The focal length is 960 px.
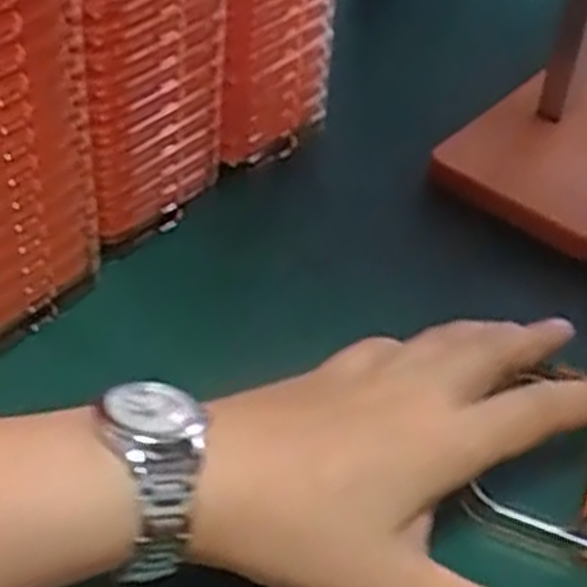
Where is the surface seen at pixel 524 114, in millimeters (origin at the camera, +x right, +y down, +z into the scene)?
(124, -97, 521)

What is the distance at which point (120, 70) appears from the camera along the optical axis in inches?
14.94

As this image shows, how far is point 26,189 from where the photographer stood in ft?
1.19

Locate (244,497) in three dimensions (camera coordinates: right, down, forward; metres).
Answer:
(-0.014, 0.058, 0.273)

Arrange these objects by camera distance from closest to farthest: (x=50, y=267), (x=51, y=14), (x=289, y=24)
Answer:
(x=51, y=14) → (x=50, y=267) → (x=289, y=24)

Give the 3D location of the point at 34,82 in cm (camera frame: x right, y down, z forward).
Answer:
(-8.8, -7.2, 33.5)

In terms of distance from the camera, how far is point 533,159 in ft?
1.61

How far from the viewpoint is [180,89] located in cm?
41.4

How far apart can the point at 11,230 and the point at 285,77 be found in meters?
0.17

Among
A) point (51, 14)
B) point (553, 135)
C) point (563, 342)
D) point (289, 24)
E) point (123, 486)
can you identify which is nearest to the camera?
point (123, 486)

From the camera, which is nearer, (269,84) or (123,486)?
(123,486)

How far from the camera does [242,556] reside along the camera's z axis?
278mm

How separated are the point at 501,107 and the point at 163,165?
7.77 inches

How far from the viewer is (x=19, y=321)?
40.0cm

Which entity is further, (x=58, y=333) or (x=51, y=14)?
(x=58, y=333)

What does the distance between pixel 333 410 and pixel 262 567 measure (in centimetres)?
5.5

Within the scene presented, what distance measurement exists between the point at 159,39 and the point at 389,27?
1.058 feet

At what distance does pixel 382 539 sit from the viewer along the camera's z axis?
28.8 cm

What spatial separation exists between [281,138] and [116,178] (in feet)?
0.37

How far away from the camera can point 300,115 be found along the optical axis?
0.50 m

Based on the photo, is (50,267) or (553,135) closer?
(50,267)

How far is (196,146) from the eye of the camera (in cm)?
44.4

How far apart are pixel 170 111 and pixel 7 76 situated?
0.10 meters
